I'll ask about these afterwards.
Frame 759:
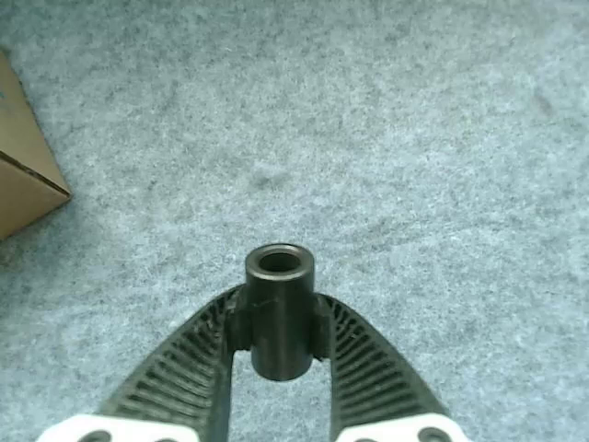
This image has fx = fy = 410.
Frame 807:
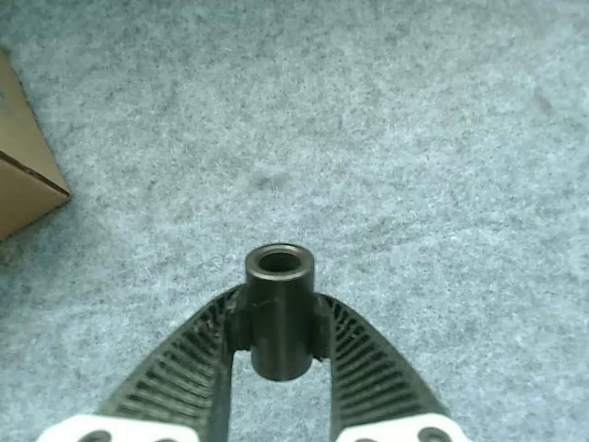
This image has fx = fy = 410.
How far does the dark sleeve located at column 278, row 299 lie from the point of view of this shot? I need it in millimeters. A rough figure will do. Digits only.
100

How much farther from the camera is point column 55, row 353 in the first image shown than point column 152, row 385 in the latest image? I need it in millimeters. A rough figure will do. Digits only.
91

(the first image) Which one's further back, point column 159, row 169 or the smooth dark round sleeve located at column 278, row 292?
point column 159, row 169

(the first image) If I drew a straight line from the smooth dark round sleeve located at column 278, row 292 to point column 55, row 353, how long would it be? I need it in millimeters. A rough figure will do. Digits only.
127

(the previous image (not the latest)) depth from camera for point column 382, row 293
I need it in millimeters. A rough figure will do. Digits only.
168

